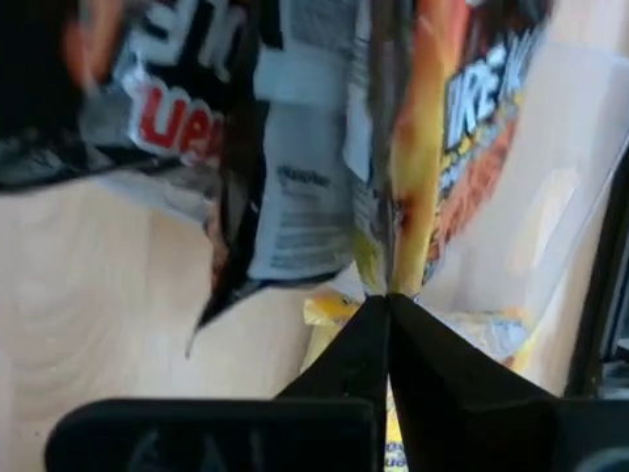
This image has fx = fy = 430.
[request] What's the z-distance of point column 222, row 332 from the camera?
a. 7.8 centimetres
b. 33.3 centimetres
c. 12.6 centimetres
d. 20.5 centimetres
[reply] d
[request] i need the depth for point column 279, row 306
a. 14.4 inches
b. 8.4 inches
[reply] b
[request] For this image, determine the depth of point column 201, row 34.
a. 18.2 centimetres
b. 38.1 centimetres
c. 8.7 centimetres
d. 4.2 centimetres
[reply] c
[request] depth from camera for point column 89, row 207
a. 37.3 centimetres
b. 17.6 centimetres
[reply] b
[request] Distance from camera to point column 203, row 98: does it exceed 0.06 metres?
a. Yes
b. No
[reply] a
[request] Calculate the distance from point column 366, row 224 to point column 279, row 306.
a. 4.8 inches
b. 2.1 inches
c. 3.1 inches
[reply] a
